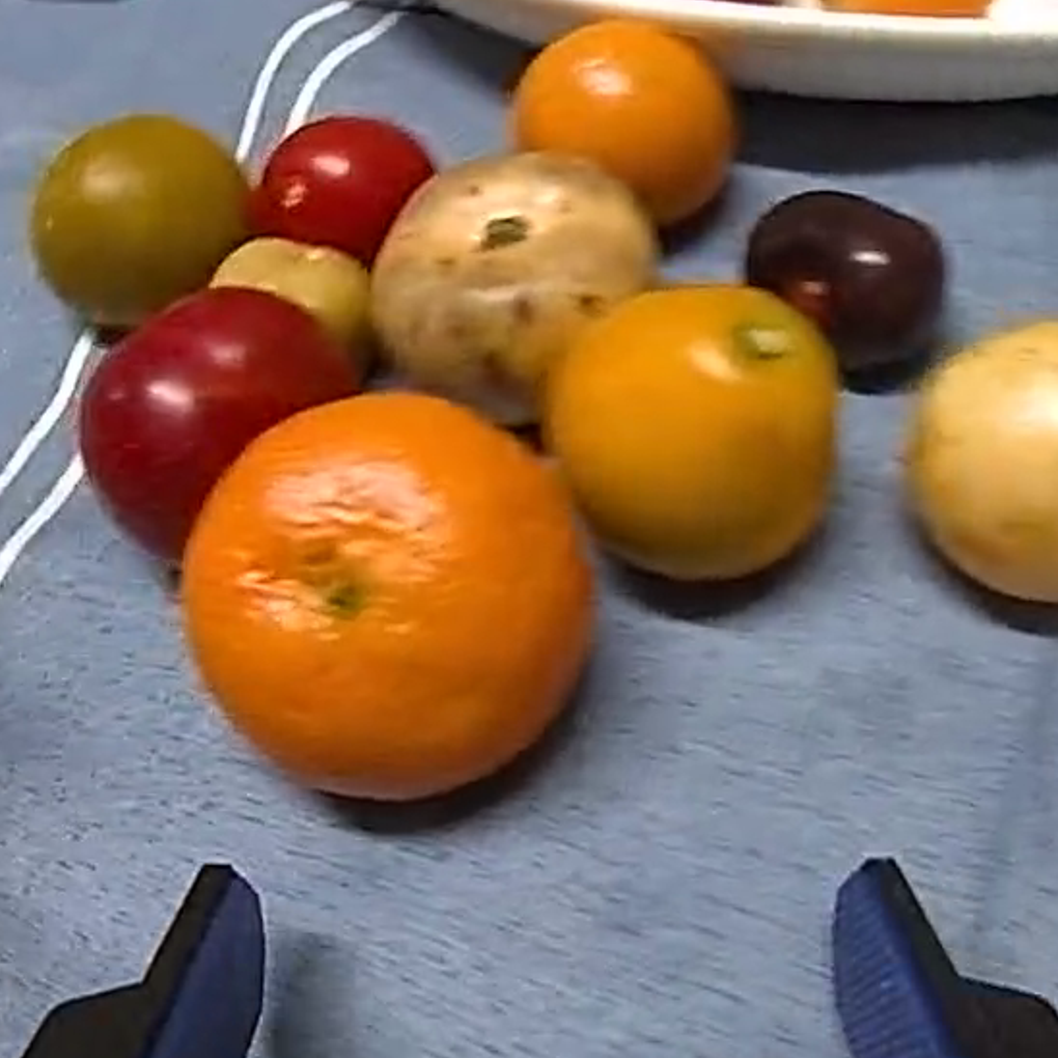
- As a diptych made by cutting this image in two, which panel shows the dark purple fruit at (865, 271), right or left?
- right
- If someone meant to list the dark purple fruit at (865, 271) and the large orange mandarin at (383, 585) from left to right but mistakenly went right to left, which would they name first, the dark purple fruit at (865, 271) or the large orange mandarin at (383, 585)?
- the dark purple fruit
